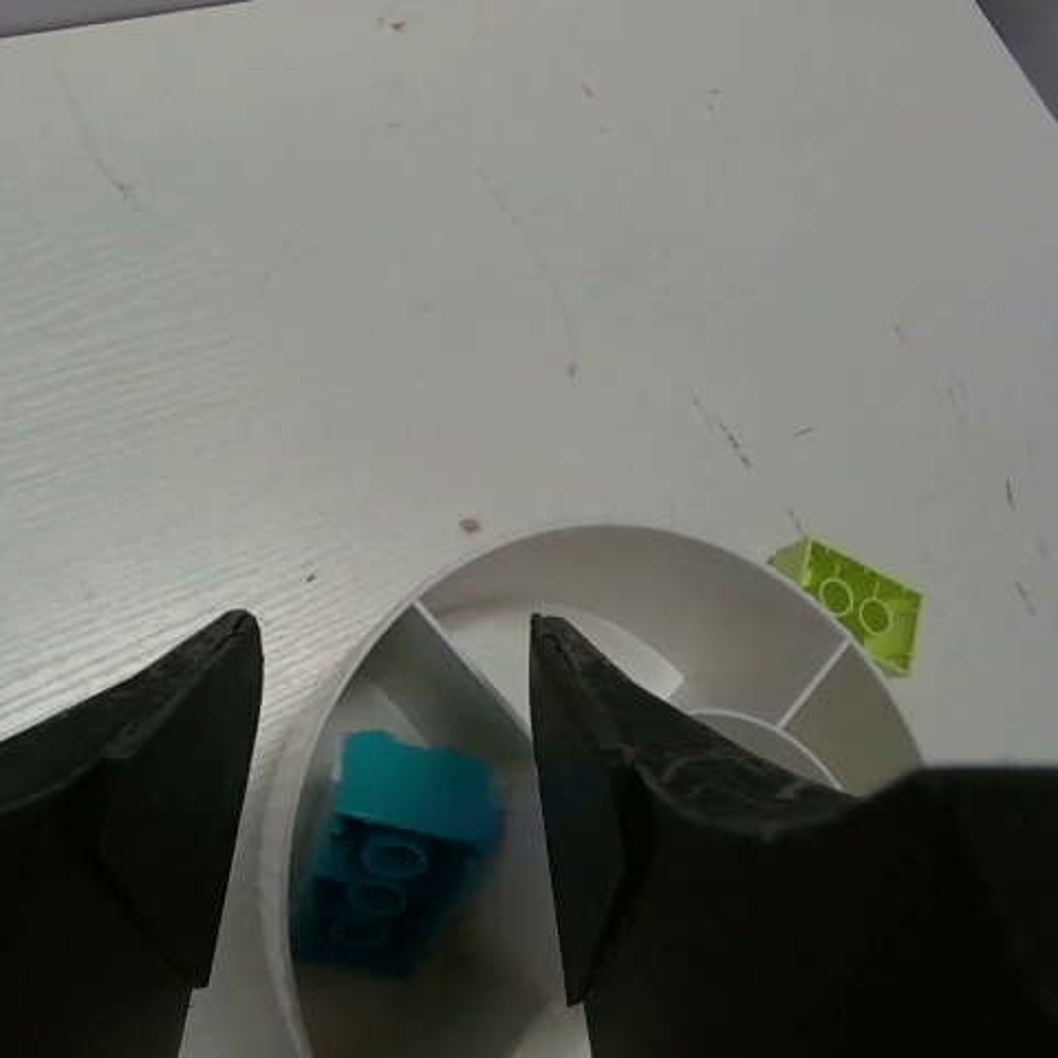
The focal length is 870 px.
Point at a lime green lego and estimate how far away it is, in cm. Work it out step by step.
Pixel: (873, 605)
Edges: (804, 540), (913, 643)
Size in the image = √((913 − 804)² + (643 − 540)²) = 150 px
Real size ≈ 5.3 cm
Distance from the camera = focal length × real size ÷ size in the image = 870 × 5.3 ÷ 150 = 30.7 cm
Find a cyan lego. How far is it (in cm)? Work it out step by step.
Pixel: (413, 827)
Edges: (326, 840), (475, 882)
Size in the image = √((475 − 326)² + (882 − 840)²) = 155 px
Real size ≈ 3.1 cm
Distance from the camera = focal length × real size ÷ size in the image = 870 × 3.1 ÷ 155 = 17.4 cm
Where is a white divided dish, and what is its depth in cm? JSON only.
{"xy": [697, 622], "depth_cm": 22.9}
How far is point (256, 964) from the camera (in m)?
0.232
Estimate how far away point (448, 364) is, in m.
0.301
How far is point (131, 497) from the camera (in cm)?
26.0
